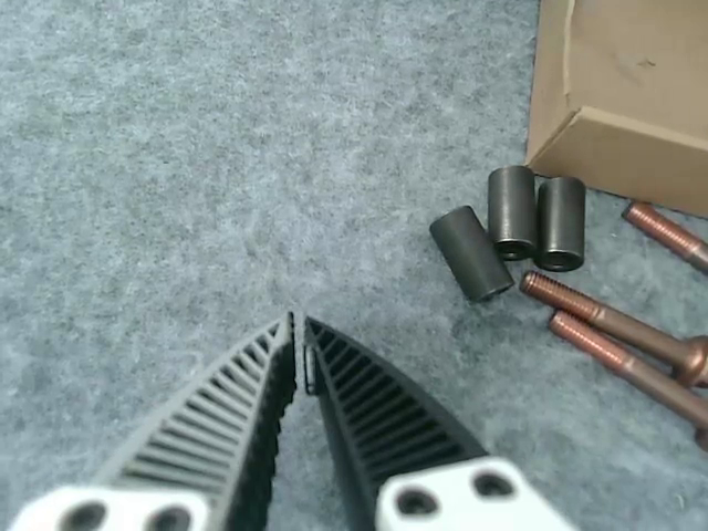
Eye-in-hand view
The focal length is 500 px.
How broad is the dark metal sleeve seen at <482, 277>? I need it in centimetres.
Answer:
Around 1.6 cm, I'd say.
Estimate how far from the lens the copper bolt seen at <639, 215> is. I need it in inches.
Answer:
The camera is 7.7 in from the copper bolt seen at <639, 215>.
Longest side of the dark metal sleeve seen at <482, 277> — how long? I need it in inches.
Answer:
It's about 1.2 in long.
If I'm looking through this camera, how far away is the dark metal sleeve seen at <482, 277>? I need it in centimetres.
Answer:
I'd say 16.5 cm.
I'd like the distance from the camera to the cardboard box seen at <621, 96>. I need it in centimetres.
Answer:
That's 22.8 cm.
